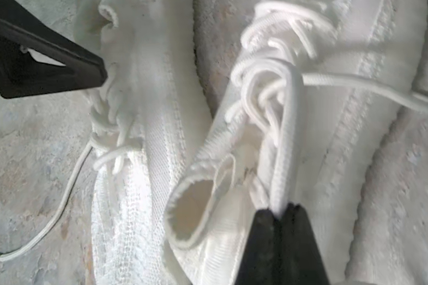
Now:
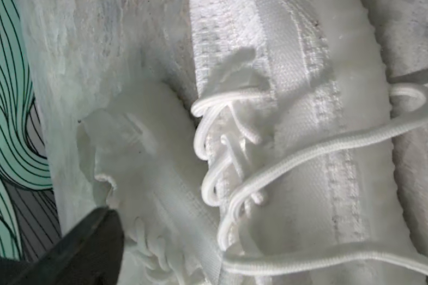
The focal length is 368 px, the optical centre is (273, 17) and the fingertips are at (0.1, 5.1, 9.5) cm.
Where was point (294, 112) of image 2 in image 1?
[344, 57]
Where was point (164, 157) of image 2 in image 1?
[163, 30]
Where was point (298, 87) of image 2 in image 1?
[357, 42]
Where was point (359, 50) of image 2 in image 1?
[410, 48]
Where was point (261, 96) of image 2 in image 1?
[329, 28]
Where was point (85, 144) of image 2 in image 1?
out of view
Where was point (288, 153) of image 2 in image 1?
[334, 75]
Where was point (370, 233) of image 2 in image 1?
[345, 175]
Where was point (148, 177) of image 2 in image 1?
[138, 38]
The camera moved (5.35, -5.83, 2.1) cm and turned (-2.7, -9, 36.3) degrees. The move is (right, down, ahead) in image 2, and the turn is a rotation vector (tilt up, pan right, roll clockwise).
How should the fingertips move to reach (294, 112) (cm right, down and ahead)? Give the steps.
In image 1: (344, 57)
Lens distortion: small
Without the rotation = (344, 57) rotated by (2.7, 9, -36.3) degrees = (408, -28)
Disparity in y = -28 - 112 = -140 px
Pixels from centre = -28 - 17 = -45 px
Depth = (focal length · move down - pixels from centre · move ahead) / disparity = (368 · (-5.83) - (-45) · 2.1) / (-140) = (-2145.44 - (-94.5)) / (-140) = -2050.94 / (-140) = 14.6 cm
Right of the camera ≈ 0.8 cm
Down from the camera ≈ 3.5 cm
From the fingertips = (right, down, depth) - fingertips = (0.8, 3.5, 14.6) - (0.1, 5.1, 9.5) = (0.7, -1.6, 5.1) cm
Is that point where the fingertips would close? no
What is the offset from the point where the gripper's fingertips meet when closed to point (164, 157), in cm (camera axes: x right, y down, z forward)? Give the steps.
In image 1: (163, 30)
Lens distortion: small, but non-square pixels can throw off triangulation
Estimated depth ≈ 25.1 cm
Right of the camera ≈ -7.5 cm
Down from the camera ≈ 8.9 cm
From the fingertips = (right, down, depth) - fingertips = (-7.5, 8.9, 25.1) - (0.1, 5.1, 9.5) = (-7.6, 3.8, 15.6) cm
Is that point where the fingertips would close? no
